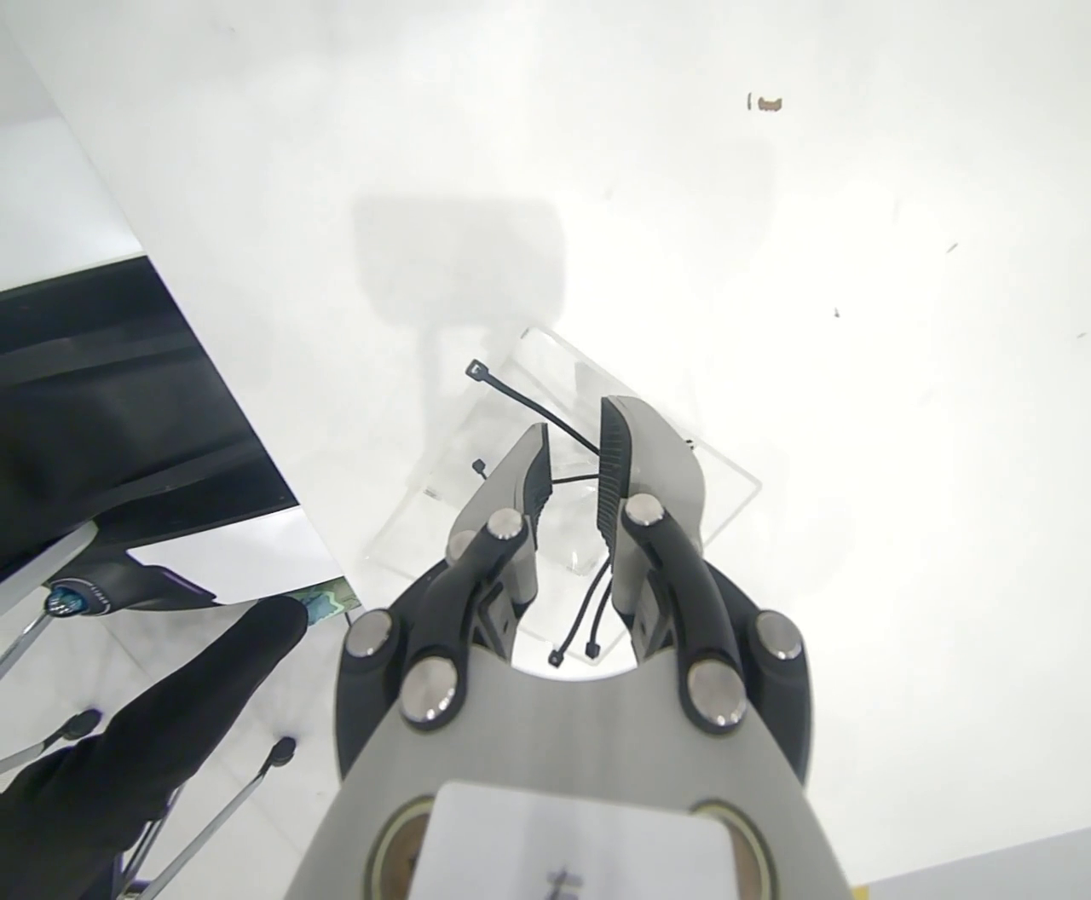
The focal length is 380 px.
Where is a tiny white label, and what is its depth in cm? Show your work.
Location: (490, 842)
Endpoints: (424, 840), (730, 840)
Size in the image = 730 − 424 = 306 px
True size ≈ 3.5 cm
Distance from the camera = focal length × true size / size in the image = 380 × 3.5 / 306 = 4.3 cm
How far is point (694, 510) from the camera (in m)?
0.091
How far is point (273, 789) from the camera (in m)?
1.146
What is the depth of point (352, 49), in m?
0.113
